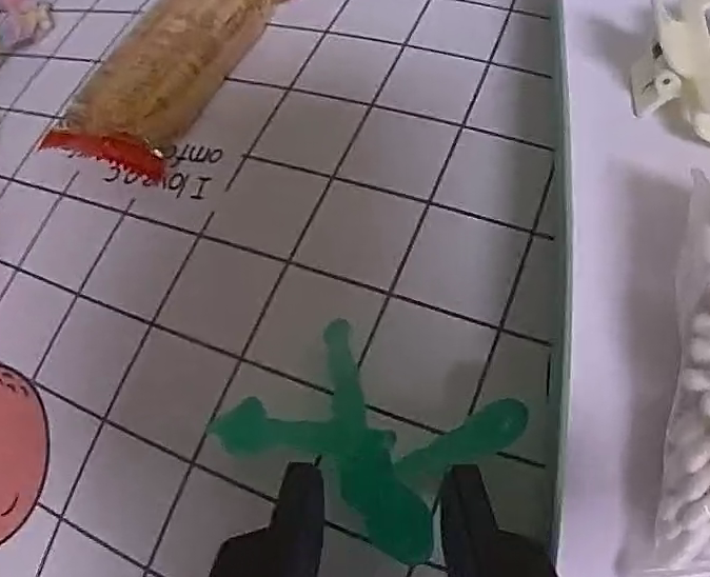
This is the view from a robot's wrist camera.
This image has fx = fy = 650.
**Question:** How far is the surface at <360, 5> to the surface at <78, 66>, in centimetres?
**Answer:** approximately 11.4 centimetres

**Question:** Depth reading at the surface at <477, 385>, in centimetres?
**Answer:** approximately 15.0 centimetres

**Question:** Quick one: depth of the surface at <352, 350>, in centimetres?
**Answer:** approximately 16.0 centimetres

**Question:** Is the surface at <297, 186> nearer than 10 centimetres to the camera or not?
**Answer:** nope

